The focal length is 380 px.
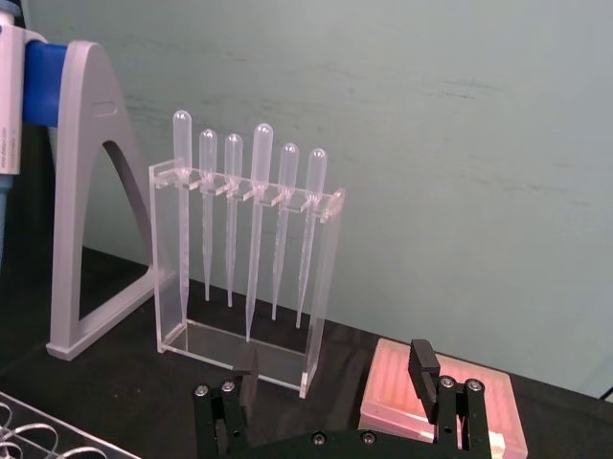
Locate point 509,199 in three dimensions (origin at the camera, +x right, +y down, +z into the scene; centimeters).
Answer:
(29.5, -4.5, 54.5)

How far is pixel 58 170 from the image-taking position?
12.65 inches

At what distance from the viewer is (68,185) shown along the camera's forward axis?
0.321 m

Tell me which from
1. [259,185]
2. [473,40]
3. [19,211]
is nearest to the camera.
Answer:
[259,185]

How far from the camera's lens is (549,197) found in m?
0.526

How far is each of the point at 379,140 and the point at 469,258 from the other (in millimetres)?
237

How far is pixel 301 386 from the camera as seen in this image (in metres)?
0.327

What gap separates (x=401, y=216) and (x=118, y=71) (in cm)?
65.1

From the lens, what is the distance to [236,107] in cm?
71.9

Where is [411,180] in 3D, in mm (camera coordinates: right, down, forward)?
(162, -77, 580)

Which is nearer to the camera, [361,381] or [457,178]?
[361,381]

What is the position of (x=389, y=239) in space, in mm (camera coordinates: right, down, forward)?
(140, 15, 633)

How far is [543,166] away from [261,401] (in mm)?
474

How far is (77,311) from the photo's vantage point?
1.174 ft

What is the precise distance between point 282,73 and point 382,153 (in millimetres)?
241

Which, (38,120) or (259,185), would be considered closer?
(259,185)

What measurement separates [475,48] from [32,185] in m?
0.973

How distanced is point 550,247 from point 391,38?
381 mm

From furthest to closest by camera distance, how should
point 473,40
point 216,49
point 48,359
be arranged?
point 216,49
point 473,40
point 48,359

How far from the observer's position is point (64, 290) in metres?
0.344

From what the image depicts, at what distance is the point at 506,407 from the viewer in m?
0.265

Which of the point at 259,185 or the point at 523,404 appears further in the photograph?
the point at 523,404

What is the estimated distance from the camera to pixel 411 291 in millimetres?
656
